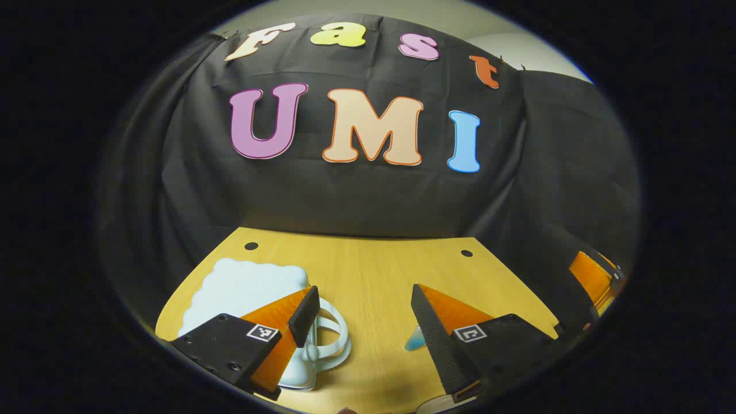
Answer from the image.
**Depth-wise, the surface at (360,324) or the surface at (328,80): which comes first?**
The surface at (360,324).

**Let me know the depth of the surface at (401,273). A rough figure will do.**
About 513 mm.

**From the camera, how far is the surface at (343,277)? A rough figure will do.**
About 475 mm.

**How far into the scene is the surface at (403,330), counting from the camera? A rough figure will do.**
About 311 mm.

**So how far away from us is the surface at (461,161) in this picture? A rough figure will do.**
About 633 mm.

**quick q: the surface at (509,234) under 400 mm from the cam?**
No.

